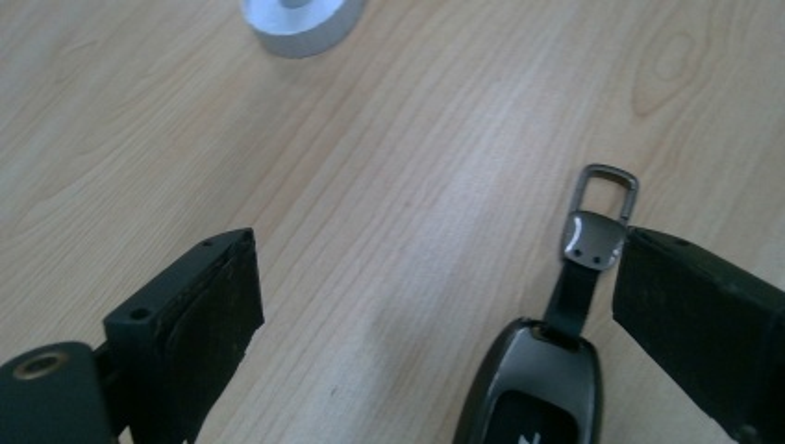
Operator: Which side of the image centre is crowded by the car key fob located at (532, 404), left or right?
Robot: right
Operator: Which way must the camera pan, right or left, for the car key fob to leave the frame without ever passing the middle?
Robot: left
